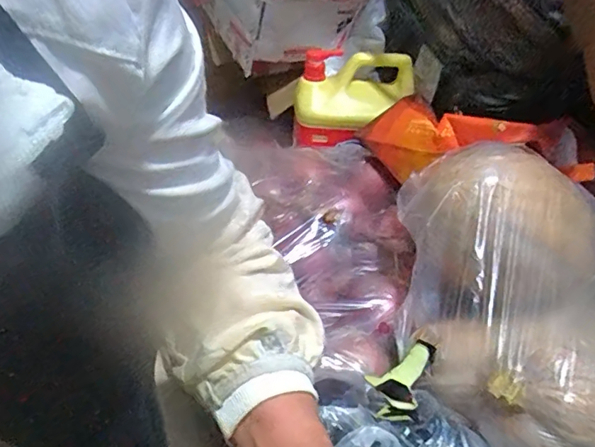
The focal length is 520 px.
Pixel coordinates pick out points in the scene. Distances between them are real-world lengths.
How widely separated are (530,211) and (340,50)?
568mm

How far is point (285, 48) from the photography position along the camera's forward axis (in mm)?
1027

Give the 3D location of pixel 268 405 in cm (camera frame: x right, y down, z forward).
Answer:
(-1.8, 11.0, 31.5)

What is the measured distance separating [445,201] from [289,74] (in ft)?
1.863

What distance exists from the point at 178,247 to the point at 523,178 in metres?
0.394

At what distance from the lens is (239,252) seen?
367 millimetres

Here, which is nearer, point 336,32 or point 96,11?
point 96,11

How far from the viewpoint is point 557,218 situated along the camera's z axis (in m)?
0.534

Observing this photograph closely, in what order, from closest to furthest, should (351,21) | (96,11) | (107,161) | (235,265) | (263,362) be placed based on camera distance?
(96,11) < (107,161) < (263,362) < (235,265) < (351,21)

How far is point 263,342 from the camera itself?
0.334 metres

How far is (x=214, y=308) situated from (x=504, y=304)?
0.940 feet

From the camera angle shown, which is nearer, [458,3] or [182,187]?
[182,187]

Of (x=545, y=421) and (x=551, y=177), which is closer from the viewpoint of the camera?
(x=545, y=421)

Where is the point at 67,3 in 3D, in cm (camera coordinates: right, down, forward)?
(-7.6, -7.3, 17.3)

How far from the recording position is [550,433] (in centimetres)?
39.8

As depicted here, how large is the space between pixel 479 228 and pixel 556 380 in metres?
0.160

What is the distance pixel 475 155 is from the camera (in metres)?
0.591

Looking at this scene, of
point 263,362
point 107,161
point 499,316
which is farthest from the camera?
point 499,316

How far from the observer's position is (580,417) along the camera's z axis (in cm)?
39.4

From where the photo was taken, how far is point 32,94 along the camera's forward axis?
0.146 metres

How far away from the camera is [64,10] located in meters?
0.174

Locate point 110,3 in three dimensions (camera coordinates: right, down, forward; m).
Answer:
(-0.065, -0.076, 0.181)

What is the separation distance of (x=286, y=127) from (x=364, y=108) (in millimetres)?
230
